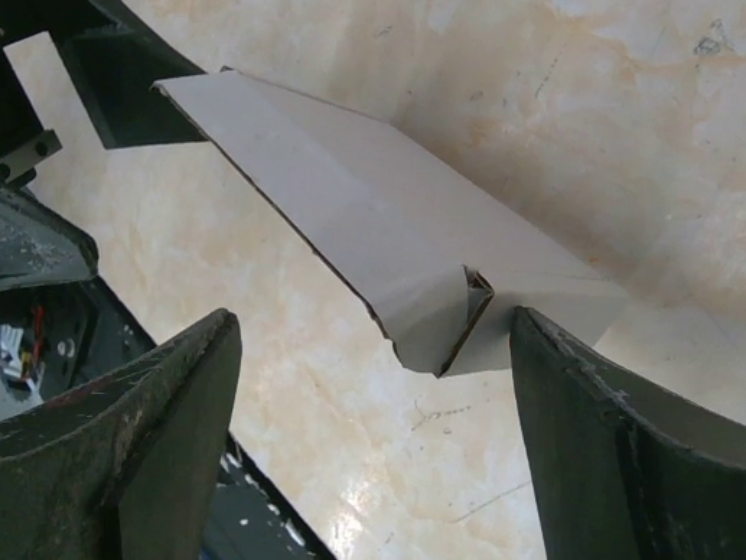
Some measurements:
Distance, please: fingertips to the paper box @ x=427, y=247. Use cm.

2 cm

